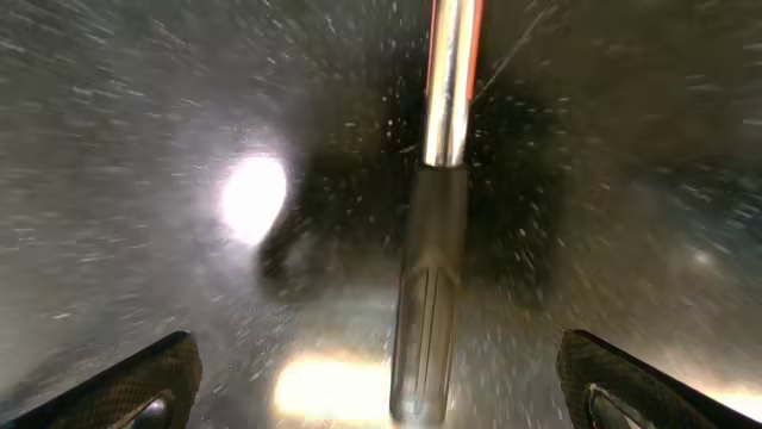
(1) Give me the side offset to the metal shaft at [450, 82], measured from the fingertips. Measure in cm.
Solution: 1.6 cm right.
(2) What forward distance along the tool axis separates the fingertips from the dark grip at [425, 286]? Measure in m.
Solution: 0.011 m.
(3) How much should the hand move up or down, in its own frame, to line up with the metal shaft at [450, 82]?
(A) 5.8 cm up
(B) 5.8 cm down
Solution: (A)
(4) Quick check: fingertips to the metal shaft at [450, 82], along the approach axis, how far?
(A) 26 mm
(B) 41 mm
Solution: (A)
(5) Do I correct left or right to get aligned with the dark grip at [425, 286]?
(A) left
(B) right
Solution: (B)
